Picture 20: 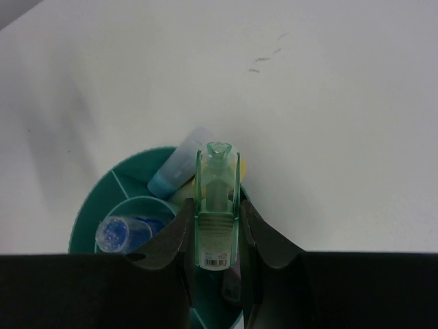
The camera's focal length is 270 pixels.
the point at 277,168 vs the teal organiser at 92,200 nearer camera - The teal organiser at 92,200.
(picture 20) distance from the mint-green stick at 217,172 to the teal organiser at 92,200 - 137 mm.
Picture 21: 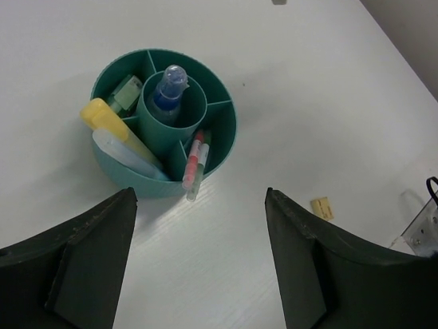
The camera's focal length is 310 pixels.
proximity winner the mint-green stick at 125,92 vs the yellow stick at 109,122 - The yellow stick.
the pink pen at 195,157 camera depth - 296 mm.
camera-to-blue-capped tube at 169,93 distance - 262 mm.
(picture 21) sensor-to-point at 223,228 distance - 390 mm.
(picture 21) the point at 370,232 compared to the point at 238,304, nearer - The point at 238,304.
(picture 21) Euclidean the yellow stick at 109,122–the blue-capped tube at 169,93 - 57 mm.
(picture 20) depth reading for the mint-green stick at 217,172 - 130 mm.
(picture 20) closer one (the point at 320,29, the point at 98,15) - The point at 320,29.
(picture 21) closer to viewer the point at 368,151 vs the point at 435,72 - The point at 368,151.
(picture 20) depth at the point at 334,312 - 34 mm.
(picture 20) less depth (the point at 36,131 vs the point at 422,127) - The point at 422,127.
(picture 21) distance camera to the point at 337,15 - 631 mm.
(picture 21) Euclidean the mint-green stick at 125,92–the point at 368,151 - 409 mm.
